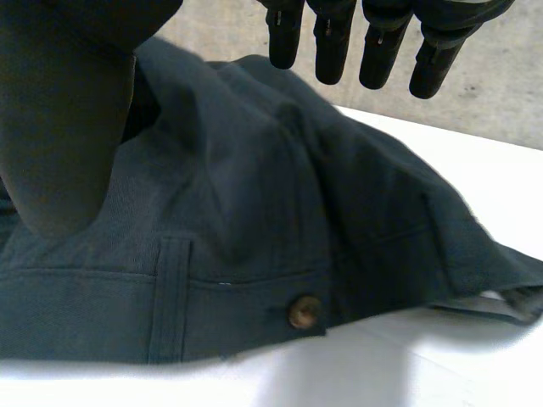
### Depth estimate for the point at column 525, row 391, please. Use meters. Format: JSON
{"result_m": 0.167}

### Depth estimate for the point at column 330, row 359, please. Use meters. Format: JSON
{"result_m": 0.174}

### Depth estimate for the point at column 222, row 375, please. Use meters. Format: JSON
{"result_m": 0.164}

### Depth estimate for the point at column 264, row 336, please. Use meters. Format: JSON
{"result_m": 0.173}

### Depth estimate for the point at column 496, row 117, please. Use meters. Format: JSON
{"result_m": 0.571}

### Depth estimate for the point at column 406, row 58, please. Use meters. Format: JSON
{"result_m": 0.607}

